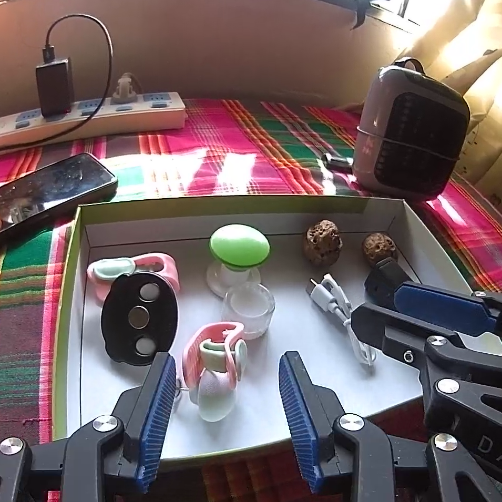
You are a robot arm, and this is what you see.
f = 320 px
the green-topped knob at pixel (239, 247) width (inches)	1.3
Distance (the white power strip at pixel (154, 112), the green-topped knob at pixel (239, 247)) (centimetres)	24.1
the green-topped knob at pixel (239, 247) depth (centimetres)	17.4
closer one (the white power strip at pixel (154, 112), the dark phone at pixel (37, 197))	dark phone
